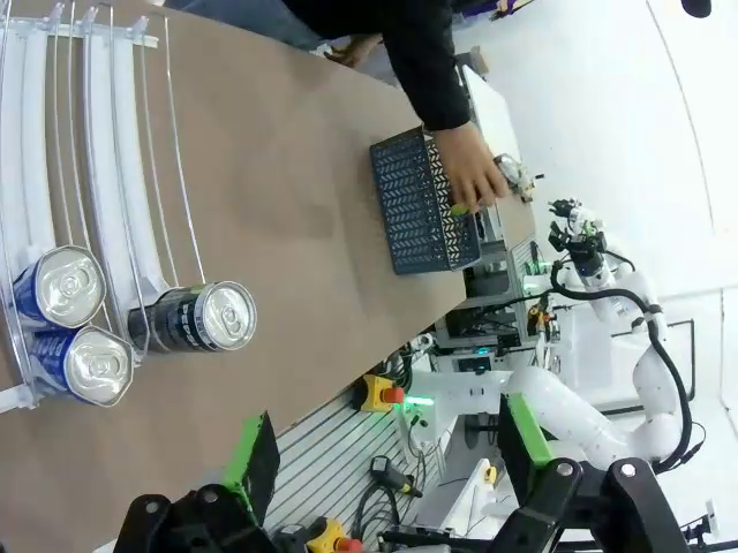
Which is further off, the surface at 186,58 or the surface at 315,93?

surface at 315,93

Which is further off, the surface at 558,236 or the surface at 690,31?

surface at 690,31

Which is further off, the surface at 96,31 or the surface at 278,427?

surface at 278,427

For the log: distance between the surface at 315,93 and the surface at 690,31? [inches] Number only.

186.2

